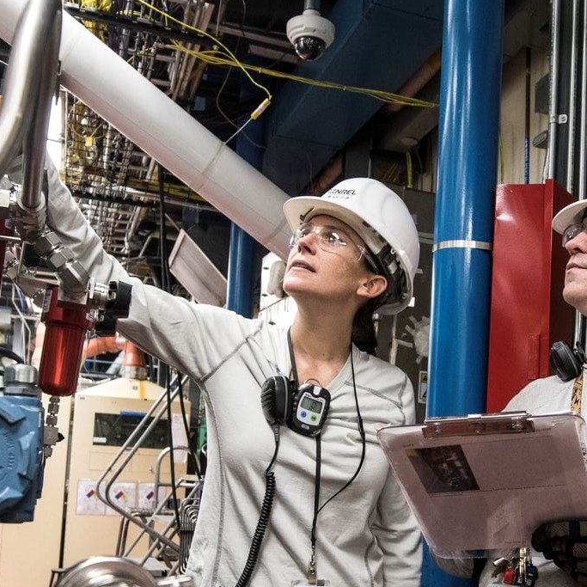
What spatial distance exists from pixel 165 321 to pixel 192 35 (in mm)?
1839

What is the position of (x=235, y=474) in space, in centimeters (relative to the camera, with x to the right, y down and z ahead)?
(-11, 35, 157)

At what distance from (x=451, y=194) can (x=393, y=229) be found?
20 centimetres

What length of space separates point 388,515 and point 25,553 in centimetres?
494

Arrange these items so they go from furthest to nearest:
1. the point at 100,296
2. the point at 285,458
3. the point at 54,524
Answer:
the point at 54,524, the point at 285,458, the point at 100,296

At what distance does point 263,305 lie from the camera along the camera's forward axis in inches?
139

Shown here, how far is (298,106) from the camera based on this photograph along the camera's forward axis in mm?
3650

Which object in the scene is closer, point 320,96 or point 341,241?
point 341,241

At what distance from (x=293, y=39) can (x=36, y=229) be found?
6.25 ft

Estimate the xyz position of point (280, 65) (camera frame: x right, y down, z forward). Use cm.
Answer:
(-6, -106, 392)

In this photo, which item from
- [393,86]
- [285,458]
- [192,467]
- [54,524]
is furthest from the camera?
[54,524]

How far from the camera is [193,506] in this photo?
119 inches

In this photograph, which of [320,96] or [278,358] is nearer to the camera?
[278,358]

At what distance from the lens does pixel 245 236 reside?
472 centimetres

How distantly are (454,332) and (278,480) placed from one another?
566 mm

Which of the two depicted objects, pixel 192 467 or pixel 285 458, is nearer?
pixel 285 458

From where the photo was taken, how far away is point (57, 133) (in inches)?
169

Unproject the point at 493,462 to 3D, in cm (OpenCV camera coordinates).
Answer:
(28, 24, 113)

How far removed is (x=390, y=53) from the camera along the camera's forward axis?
313 centimetres

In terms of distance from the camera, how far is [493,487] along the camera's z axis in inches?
45.8

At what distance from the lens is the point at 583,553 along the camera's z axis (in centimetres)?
109

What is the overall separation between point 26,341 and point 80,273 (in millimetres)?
5968

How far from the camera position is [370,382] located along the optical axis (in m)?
1.71
